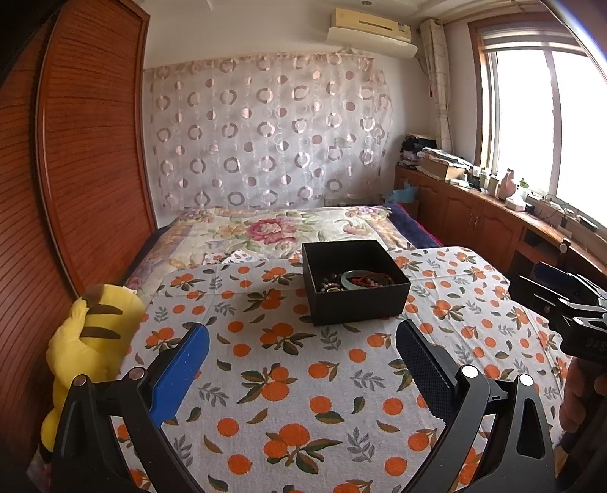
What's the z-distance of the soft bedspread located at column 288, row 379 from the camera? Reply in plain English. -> The soft bedspread located at column 288, row 379 appears at a camera distance of 224 mm.
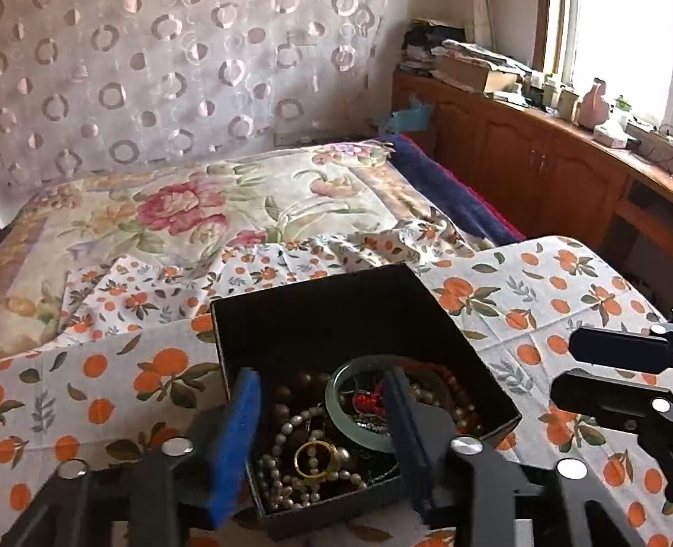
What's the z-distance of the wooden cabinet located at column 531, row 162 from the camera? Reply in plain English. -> The wooden cabinet located at column 531, row 162 appears at a camera distance of 1315 mm.
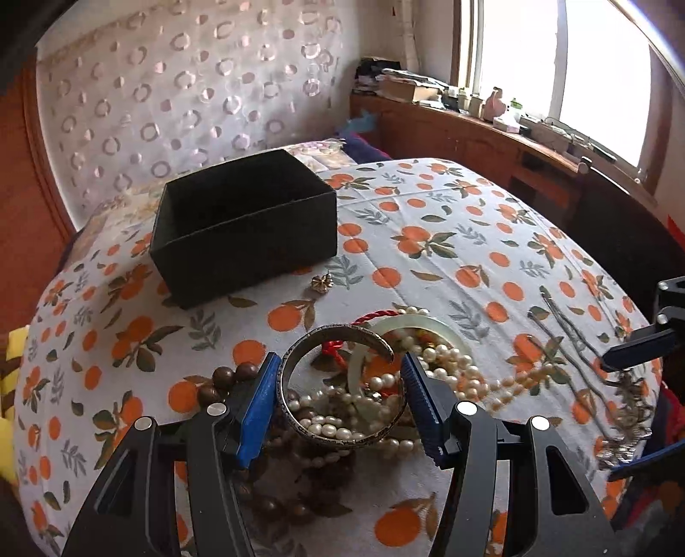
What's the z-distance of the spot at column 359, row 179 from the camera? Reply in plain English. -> The spot at column 359, row 179 appears at a camera distance of 312 mm.
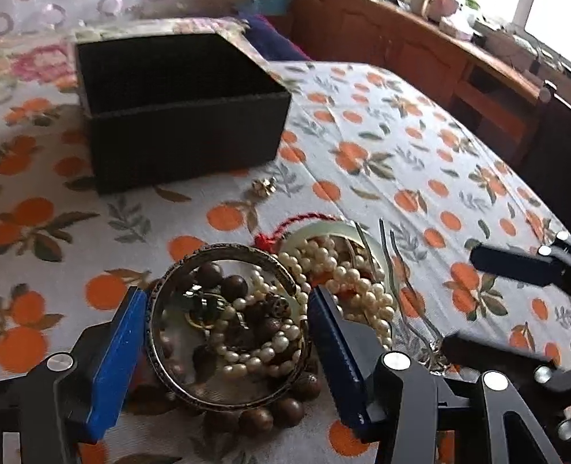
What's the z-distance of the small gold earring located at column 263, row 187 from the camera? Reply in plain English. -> The small gold earring located at column 263, row 187 appears at a camera distance of 227 mm.
